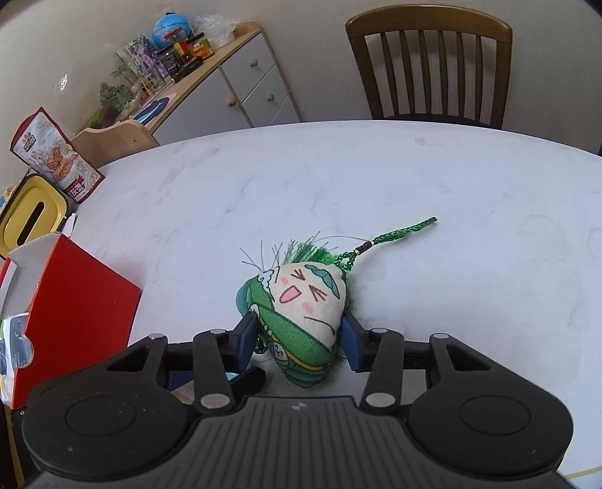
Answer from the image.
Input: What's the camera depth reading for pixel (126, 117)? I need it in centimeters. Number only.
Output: 56.0
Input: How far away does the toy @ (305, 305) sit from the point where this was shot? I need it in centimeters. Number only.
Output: 12.8
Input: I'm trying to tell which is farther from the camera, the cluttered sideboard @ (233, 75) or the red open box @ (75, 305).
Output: cluttered sideboard
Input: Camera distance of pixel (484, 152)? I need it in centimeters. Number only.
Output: 20.5
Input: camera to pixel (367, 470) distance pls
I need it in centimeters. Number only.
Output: 3.7
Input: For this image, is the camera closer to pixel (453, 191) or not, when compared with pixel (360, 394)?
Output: No.
